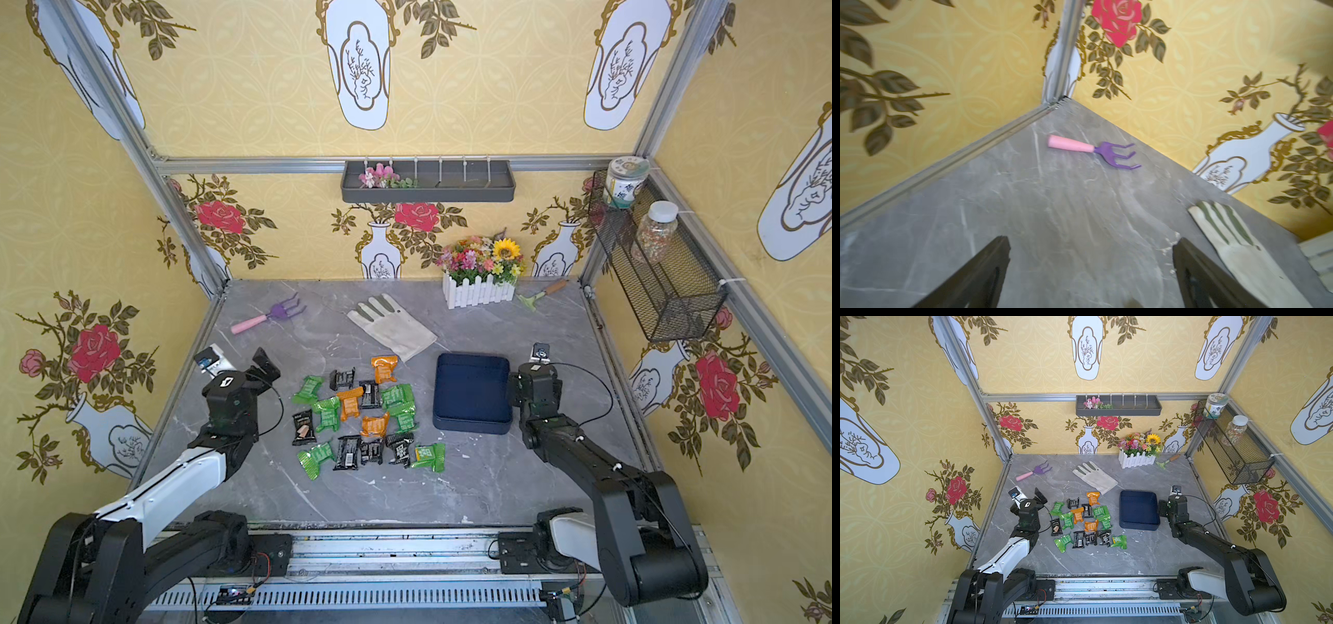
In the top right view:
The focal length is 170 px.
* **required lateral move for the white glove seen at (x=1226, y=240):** right
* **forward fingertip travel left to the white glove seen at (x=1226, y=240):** 0.161 metres
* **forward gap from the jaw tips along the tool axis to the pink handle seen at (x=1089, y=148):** 0.281 metres
